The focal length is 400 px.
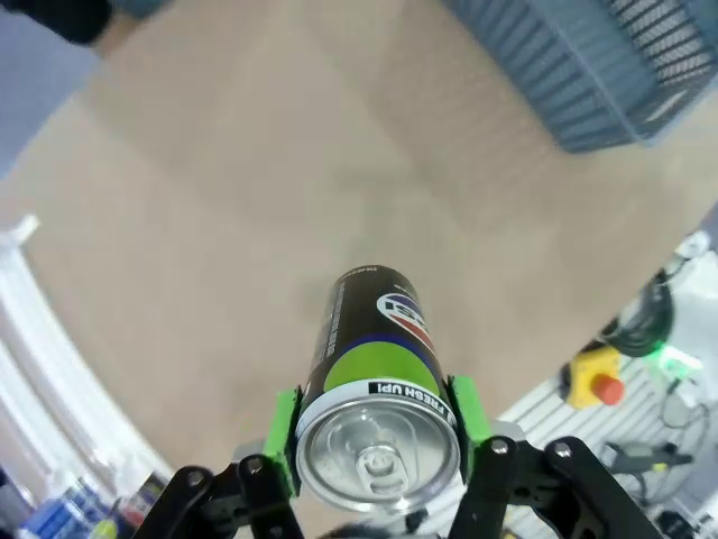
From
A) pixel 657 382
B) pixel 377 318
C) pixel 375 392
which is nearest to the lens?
pixel 375 392

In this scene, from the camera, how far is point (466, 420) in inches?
4.64

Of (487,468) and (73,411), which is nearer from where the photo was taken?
(487,468)

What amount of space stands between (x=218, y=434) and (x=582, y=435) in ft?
1.80

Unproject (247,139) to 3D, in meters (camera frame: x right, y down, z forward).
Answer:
(-0.117, -0.146, 0.365)

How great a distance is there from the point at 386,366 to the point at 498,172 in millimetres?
317

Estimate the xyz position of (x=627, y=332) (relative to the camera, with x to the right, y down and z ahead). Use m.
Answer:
(0.397, 0.065, 0.530)

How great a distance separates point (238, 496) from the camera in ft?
0.32

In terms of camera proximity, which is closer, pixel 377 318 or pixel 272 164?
pixel 377 318

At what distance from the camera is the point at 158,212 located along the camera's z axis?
0.37 meters

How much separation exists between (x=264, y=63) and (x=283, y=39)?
0.03 meters

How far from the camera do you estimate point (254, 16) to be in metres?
0.35

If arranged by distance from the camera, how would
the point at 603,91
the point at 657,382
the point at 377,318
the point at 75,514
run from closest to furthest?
the point at 377,318 < the point at 603,91 < the point at 75,514 < the point at 657,382

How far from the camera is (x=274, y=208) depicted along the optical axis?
0.37 m

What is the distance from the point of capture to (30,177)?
35.1cm

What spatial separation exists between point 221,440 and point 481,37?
512mm

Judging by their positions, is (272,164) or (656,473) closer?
(272,164)

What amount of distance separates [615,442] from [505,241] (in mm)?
464

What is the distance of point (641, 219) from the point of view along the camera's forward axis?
0.40 metres

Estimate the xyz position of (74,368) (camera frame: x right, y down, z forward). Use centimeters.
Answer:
(-33.6, 9.0, 37.6)

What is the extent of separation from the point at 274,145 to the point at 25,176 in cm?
32.4

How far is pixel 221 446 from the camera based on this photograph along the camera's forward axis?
15.78 inches

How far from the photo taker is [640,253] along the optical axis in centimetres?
40.0
